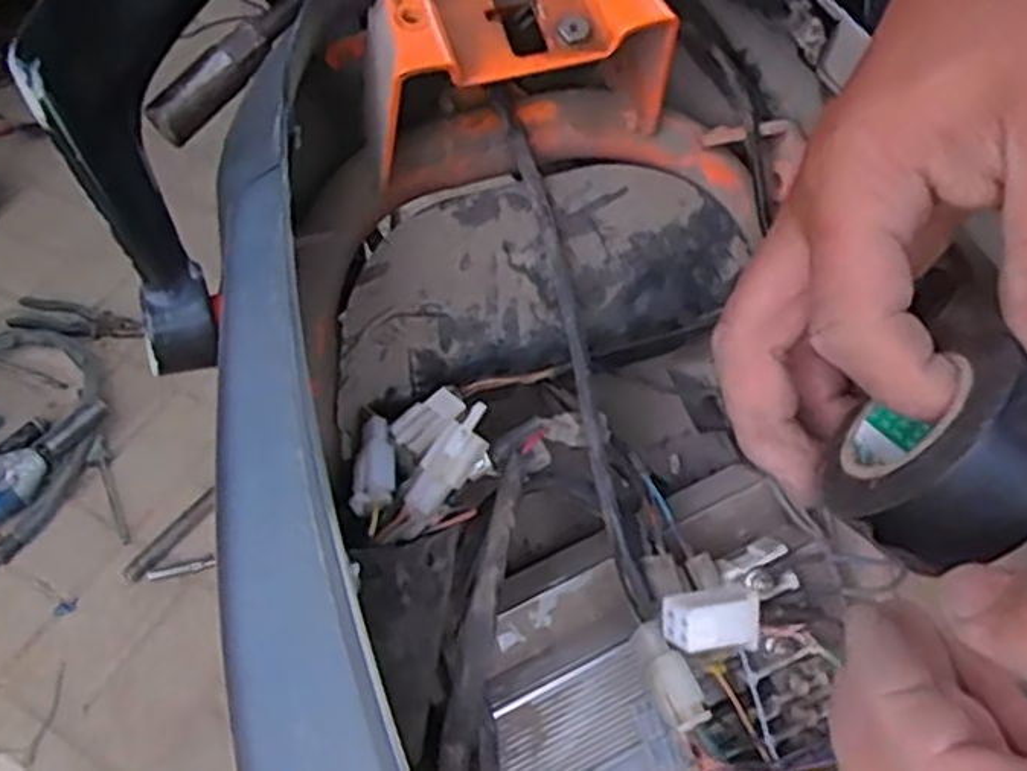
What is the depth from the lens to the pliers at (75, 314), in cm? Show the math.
Edges: (12, 316), (143, 336)
Actual size parallel to the image plane ≈ 18.3 cm
Size in pixels = √((143 − 12)² + (336 − 316)²) = 133 px
Focal length ≈ 930 px
Depth = focal length × actual size ÷ size in pixels = 930 × 18.3 ÷ 133 = 128.0 cm
